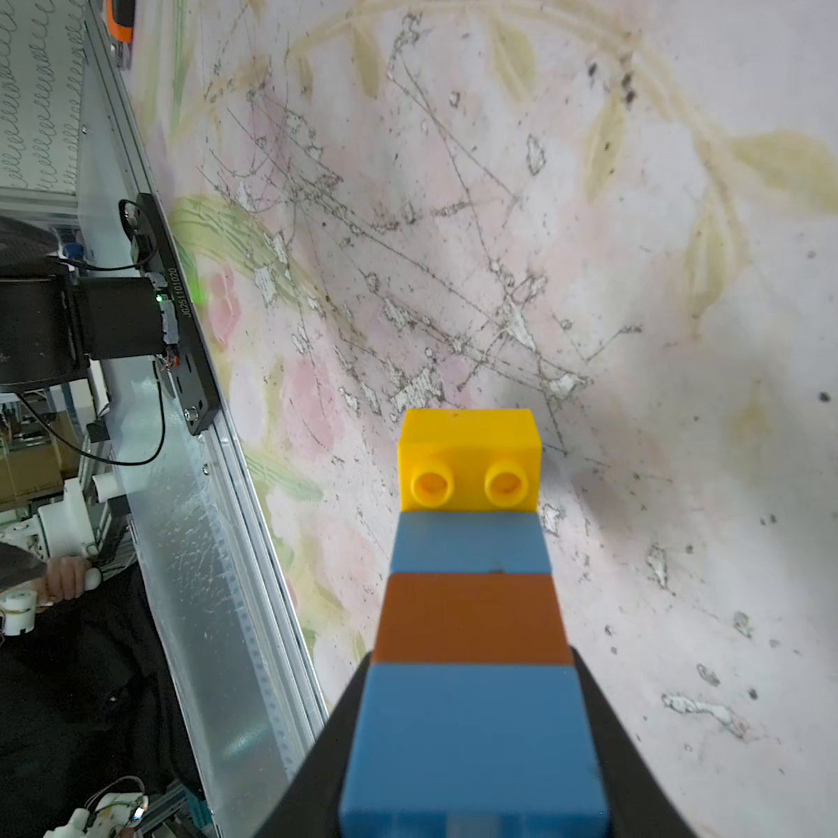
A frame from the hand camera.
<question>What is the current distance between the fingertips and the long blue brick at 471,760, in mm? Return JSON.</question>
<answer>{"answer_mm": 33}</answer>
